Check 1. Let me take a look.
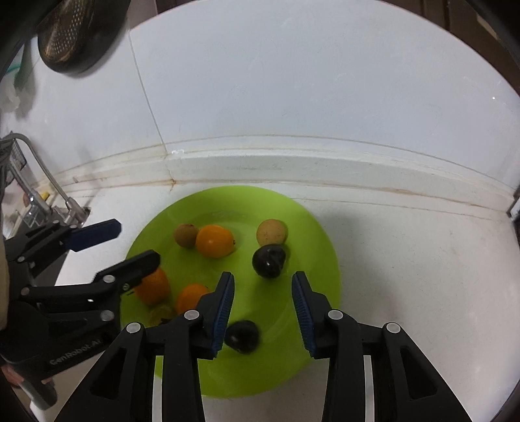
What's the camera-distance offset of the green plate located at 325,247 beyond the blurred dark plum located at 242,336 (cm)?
4.9

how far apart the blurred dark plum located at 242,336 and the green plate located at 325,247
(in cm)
10.4

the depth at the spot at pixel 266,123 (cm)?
21.4

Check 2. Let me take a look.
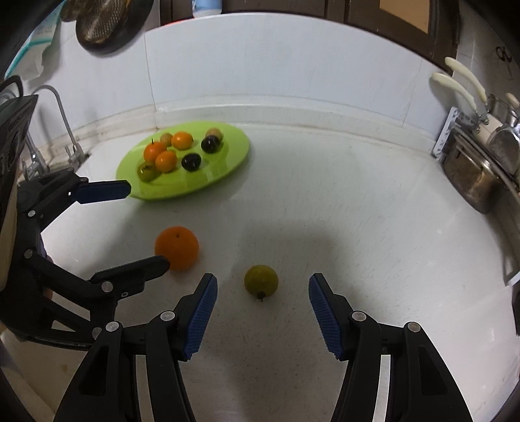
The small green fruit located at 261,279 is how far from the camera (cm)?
15.2

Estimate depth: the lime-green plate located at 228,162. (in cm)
26.2

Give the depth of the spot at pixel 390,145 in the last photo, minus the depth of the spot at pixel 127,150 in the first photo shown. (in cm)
11.3

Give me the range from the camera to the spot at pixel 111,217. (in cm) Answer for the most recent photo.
21.4

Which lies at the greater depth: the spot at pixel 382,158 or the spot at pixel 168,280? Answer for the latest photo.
spot at pixel 382,158

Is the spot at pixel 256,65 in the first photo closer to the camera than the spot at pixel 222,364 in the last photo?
No

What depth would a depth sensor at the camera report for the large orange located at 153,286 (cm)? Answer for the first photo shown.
14.6

